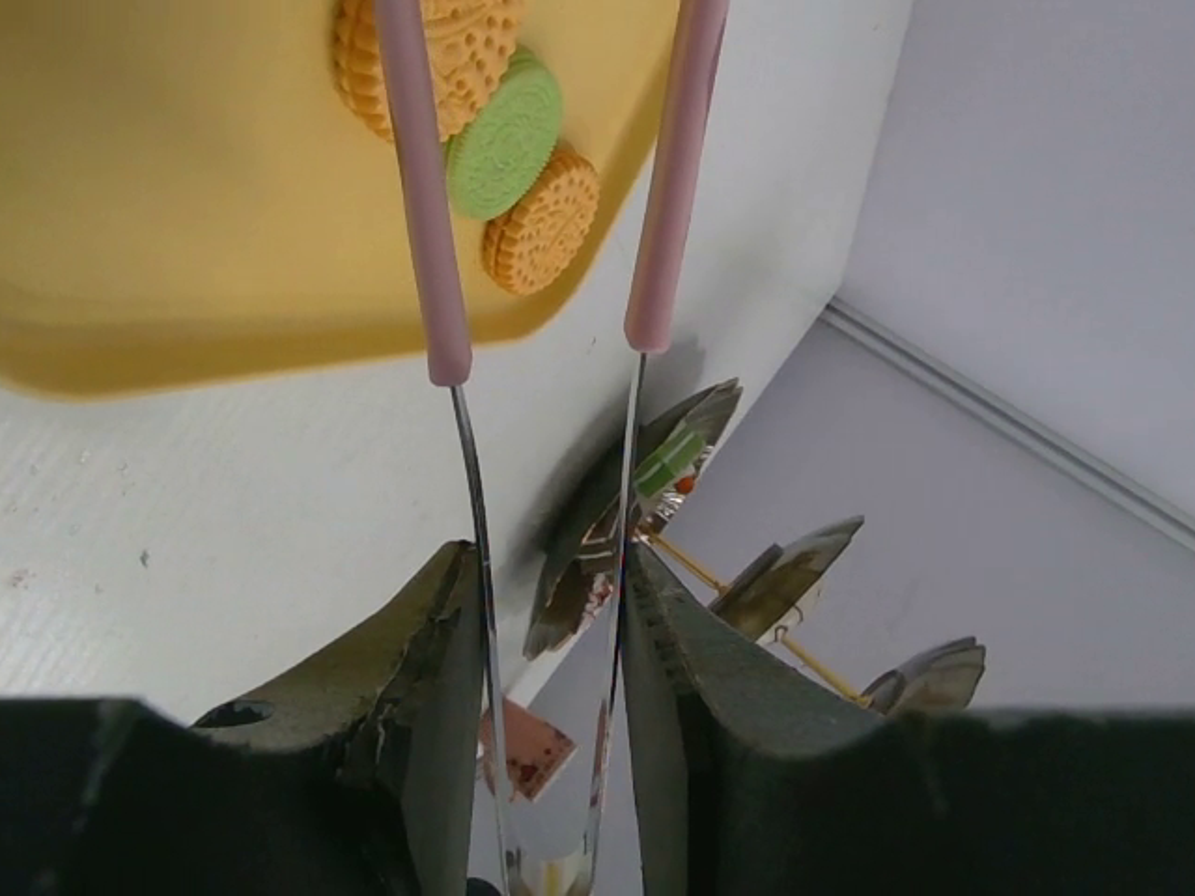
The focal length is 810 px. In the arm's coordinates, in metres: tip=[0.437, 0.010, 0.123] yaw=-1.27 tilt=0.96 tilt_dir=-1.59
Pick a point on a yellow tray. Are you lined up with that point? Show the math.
Yellow tray: at (152, 195)
Going straight down, the gripper lands at: (185, 290)
Gap right in the image ≈ 0.005 m (as if seen from straight overhead; perspective puts the point's pixel left of the landing spot)
Gap up in the image ≈ 0.024 m
Image right, in the arm's axes = (cos(yaw), sin(yaw)) = (cos(-1.27), sin(-1.27)) = (0.296, -0.955)
Image up, in the arm's axes = (-sin(yaw), cos(yaw)) = (0.955, 0.296)
Move = gap right × image right + gap up × image up = 0.005 × (0.296, -0.955) + 0.024 × (0.955, 0.296) = (0.024, 0.002) m
New position = tip + move = (0.437, 0.010) + (0.024, 0.002) = (0.461, 0.012) m
Length of the move = √(0.024² + 0.002²) = 0.024 m
Lined up (within 0.02 m)? 0.024 ≥ 0.02, so no
